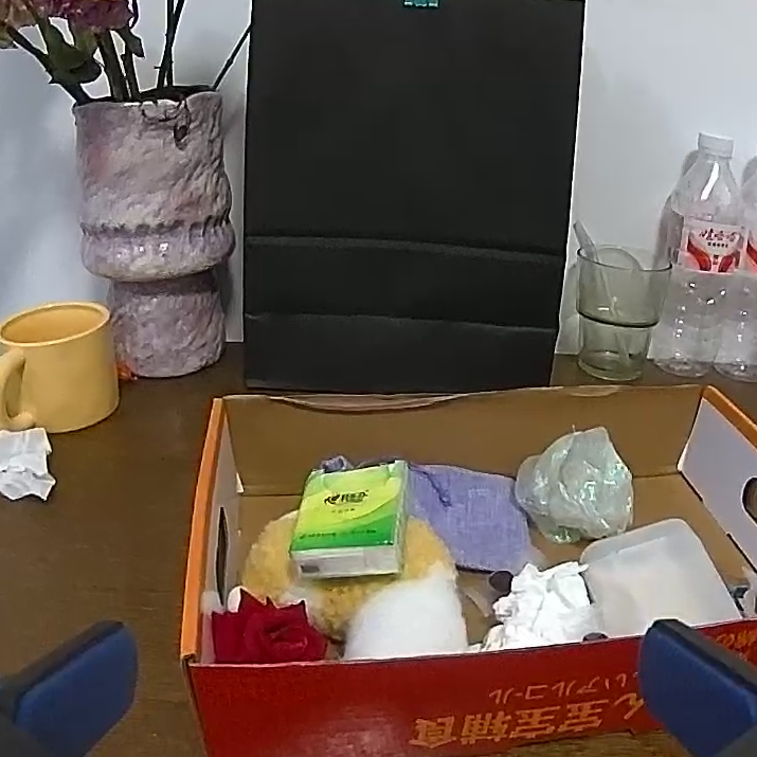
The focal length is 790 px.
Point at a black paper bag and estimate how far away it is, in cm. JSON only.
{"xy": [408, 137], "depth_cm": 57.4}
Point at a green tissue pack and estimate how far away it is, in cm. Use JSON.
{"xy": [349, 528], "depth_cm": 35.4}
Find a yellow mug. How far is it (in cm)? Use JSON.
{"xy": [55, 371], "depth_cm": 55.6}
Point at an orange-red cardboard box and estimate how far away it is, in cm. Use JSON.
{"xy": [697, 456], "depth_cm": 52.8}
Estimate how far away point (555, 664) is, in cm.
30.2
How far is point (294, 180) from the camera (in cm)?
58.9
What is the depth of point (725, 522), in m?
0.487
